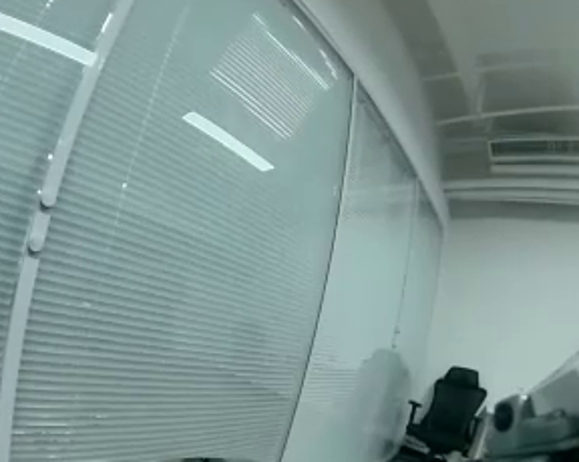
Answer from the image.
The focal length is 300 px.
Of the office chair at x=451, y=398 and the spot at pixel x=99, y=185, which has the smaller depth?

The spot at pixel x=99, y=185

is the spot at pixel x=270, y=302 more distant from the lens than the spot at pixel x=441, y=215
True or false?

False

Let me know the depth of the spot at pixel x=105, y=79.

0.65 metres

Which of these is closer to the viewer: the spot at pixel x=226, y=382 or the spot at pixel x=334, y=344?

The spot at pixel x=226, y=382

